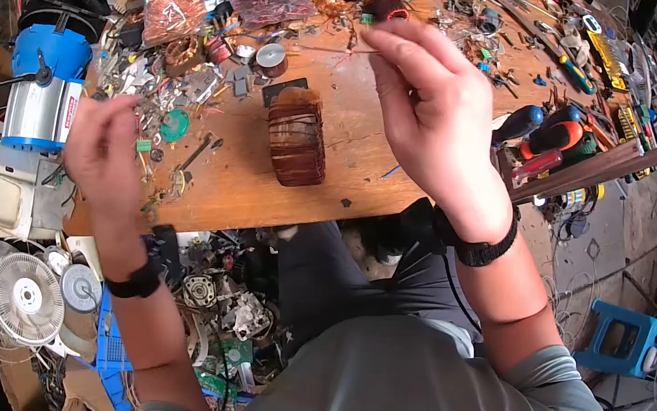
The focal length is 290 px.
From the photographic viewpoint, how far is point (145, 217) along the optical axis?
47.3 centimetres

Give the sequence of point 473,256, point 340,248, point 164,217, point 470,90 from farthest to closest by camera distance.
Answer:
point 340,248 > point 164,217 > point 473,256 > point 470,90

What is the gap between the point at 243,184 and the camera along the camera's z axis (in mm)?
465

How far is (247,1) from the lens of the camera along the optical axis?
436 millimetres

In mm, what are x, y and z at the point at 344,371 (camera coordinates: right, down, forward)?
(18, 194, 293)

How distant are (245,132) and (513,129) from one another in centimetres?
41.9

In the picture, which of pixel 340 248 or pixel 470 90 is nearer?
pixel 470 90

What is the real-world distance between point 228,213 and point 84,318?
832 millimetres

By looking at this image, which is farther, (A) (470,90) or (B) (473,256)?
(B) (473,256)

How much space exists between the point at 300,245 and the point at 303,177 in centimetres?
32.3

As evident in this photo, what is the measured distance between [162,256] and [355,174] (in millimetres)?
308

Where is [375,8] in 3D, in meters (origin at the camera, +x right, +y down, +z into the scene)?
(0.090, -0.374, 0.444)

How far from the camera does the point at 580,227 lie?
1.124 meters

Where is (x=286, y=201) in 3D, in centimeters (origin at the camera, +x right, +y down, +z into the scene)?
(-6.7, -0.7, 45.6)

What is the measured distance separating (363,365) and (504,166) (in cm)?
32.1

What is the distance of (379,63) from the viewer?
17.1 centimetres

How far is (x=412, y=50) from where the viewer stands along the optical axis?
0.149m

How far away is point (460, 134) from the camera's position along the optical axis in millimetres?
147

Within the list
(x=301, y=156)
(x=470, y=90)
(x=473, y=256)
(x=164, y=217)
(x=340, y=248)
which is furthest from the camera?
(x=340, y=248)

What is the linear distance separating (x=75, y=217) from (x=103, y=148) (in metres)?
0.538

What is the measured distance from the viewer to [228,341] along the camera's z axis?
2.259ft

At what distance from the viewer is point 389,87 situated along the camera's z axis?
17.3cm
